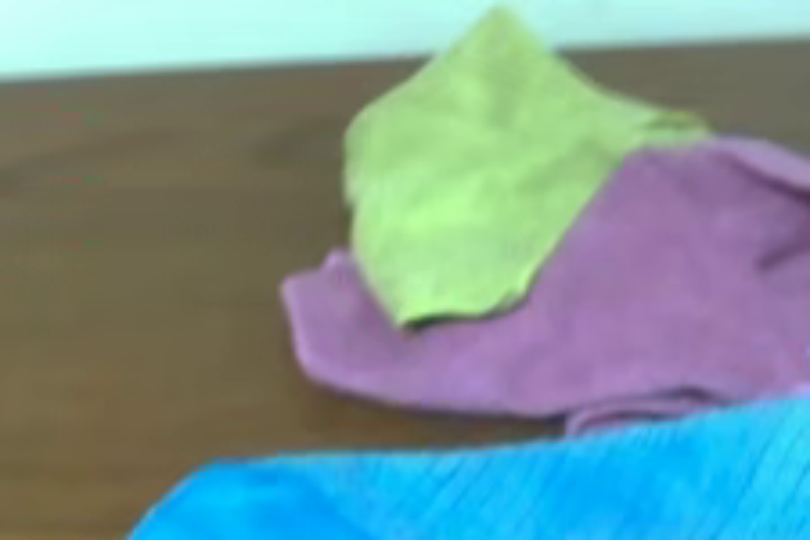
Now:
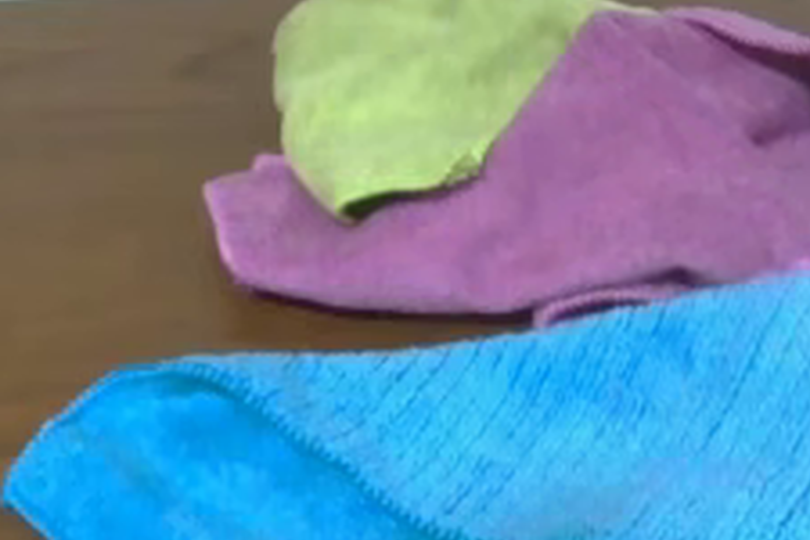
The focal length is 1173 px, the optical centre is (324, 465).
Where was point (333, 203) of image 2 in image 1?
[396, 318]
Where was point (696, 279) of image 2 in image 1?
[708, 396]
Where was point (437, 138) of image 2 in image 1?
[488, 259]
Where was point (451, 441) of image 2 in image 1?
[491, 538]
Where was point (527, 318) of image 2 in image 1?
[560, 423]
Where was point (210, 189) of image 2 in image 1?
[288, 287]
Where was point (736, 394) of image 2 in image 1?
[733, 508]
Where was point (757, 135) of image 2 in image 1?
[772, 256]
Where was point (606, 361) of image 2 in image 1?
[625, 473]
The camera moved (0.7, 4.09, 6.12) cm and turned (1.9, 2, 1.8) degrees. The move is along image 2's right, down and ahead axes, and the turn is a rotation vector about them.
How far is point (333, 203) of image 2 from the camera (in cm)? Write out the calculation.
Same point in image 1: (396, 318)
Lens distortion: small
Corrected for the turn = (396, 318) rotated by (-1.9, -2, -1.8) degrees = (351, 356)
Shift in y = 356 - 203 = 153 px
Pixels from centre = 356 - 465 = -109 px
Depth = (focal length × move down - pixels from centre × move ahead) / shift = (1173 × 4.09 - (-109) × 6.12) / 153 = (4797.57 - (-667.08)) / 153 = 5464.65 / 153 = 35.7 cm
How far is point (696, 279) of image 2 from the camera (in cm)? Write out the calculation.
Same point in image 1: (708, 396)
Lens distortion: small
Corrected for the turn = (708, 396) rotated by (-1.9, -2, -1.8) degrees = (661, 424)
Shift in y = 424 - 279 = 145 px
Pixels from centre = 424 - 465 = -41 px
Depth = (focal length × move down - pixels from centre × move ahead) / shift = (1173 × 4.09 - (-41) × 6.12) / 145 = (4797.57 - (-250.92)) / 145 = 5048.49 / 145 = 34.8 cm
